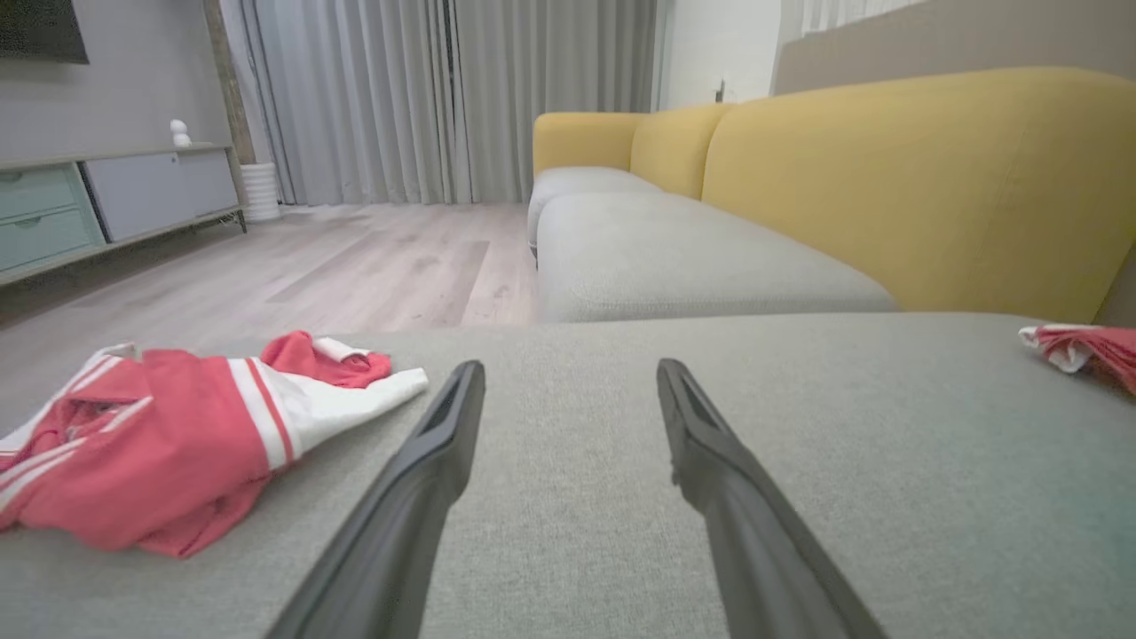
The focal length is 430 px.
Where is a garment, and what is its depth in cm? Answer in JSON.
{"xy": [139, 462], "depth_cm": 19.0}
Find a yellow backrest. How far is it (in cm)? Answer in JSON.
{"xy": [952, 178], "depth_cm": 64.4}
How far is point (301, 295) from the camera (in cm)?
162.3
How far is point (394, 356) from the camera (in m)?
0.383
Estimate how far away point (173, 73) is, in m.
2.381
